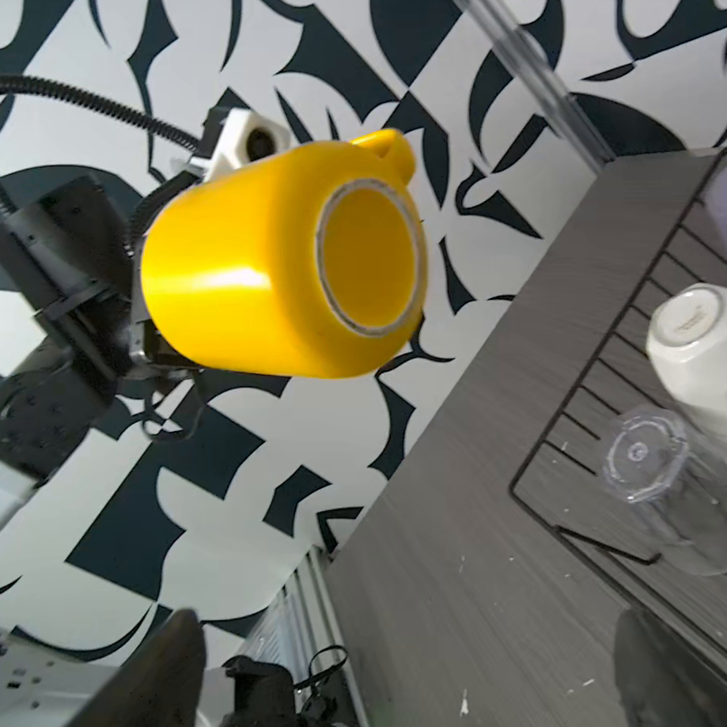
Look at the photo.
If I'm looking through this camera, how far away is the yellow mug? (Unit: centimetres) 17.6 centimeters.
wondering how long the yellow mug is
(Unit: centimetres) 12.1 centimeters.
